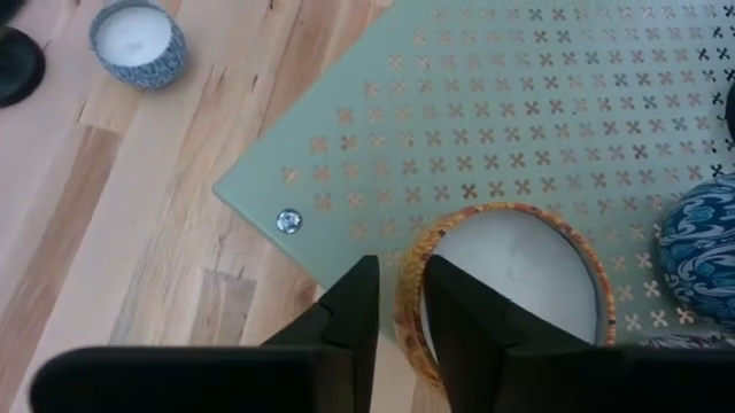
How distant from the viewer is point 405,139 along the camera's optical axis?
16.8 centimetres

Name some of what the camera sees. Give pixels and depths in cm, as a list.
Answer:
- orange-rimmed white candle [518, 275]: 12.2 cm

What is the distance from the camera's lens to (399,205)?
161mm

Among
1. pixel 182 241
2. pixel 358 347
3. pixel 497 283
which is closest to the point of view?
pixel 358 347

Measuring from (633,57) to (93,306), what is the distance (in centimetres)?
37.2

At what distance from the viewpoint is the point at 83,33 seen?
32.8 cm

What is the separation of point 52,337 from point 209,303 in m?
0.107

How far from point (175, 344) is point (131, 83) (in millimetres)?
206

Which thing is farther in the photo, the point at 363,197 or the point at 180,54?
the point at 180,54

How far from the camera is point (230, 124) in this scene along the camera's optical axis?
324 millimetres

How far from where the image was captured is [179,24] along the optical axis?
343 millimetres

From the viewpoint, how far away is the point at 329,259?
15.3 centimetres

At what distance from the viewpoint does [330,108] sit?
6.69 inches

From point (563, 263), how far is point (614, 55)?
118 millimetres

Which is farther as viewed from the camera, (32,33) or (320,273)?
(32,33)

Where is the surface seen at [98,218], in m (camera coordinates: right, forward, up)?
(-0.212, 0.288, -0.007)

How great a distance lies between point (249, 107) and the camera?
13.02 inches

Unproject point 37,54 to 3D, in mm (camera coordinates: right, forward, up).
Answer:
(-268, 297, 125)
